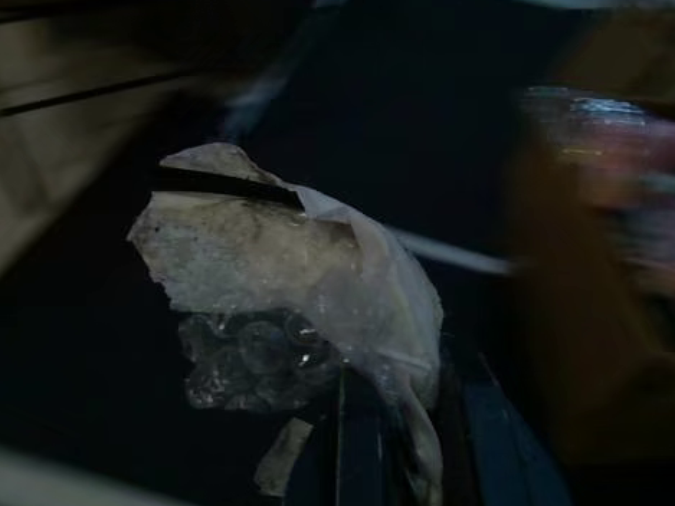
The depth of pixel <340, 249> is 106 millimetres.
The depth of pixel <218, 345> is 109 millimetres.
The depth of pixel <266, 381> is 105 millimetres.
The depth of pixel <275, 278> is 106 millimetres.
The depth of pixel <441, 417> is 86 millimetres.
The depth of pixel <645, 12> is 1240 millimetres.
